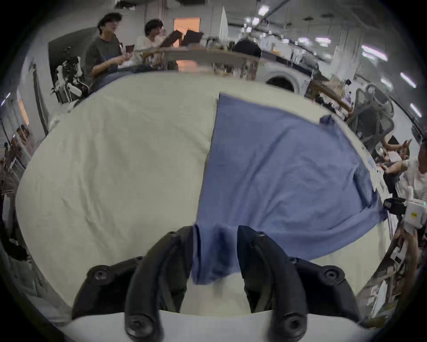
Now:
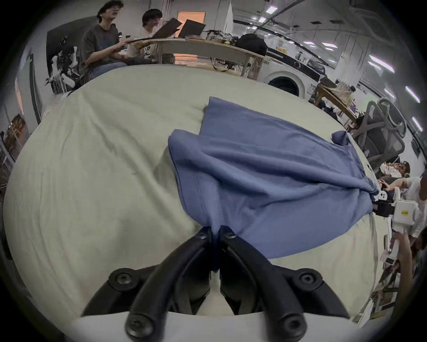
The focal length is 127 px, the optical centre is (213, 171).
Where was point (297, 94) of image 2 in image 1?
[292, 90]
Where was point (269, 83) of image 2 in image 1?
[266, 82]
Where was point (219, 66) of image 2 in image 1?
[219, 70]
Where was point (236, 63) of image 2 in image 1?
[235, 66]
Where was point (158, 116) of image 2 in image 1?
[185, 105]
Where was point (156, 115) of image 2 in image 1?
[184, 104]
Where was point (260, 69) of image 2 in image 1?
[256, 71]
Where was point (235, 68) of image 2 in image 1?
[233, 71]
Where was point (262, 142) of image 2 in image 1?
[257, 117]
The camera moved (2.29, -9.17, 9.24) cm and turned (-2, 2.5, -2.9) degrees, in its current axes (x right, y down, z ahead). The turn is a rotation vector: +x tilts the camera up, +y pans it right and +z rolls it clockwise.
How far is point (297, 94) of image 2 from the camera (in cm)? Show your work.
Match in image 1: (292, 90)
Lens distortion: too large to triangulate
Depth ~ 91.2 cm
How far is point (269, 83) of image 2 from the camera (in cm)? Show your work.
Match in image 1: (266, 82)
Lens distortion: too large to triangulate
Depth ~ 89.9 cm
